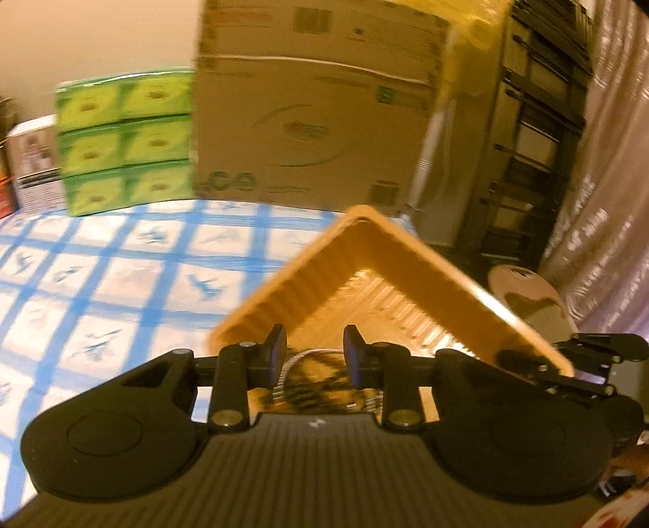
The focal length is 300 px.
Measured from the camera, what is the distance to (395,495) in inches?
1.48

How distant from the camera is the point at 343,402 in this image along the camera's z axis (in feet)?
0.865

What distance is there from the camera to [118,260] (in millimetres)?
383

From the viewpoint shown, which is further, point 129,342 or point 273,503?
point 129,342

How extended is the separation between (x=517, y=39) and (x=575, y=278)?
90.5 cm

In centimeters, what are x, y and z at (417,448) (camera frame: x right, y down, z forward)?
(2.0, 3.8, 4.9)

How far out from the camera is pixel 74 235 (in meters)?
0.402

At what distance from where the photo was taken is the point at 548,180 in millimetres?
907

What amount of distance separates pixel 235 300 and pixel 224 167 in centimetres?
26.8

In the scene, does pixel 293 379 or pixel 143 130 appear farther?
pixel 143 130

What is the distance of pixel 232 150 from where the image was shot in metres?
0.494

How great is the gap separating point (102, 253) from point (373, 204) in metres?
0.496

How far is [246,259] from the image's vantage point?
433 millimetres

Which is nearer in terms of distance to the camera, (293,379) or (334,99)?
(293,379)

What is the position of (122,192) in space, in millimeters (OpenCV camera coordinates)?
(-362, -119, 471)

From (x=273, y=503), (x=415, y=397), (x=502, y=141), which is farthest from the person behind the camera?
(x=502, y=141)

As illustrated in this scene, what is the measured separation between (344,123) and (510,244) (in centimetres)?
96.2

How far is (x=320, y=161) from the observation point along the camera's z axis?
20.14 inches

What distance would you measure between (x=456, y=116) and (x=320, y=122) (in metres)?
0.571

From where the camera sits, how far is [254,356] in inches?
3.75

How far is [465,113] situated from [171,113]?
815 mm

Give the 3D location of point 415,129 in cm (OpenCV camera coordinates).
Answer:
(17.4, -22.3, 47.8)

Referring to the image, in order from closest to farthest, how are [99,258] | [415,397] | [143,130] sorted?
[415,397] < [99,258] < [143,130]
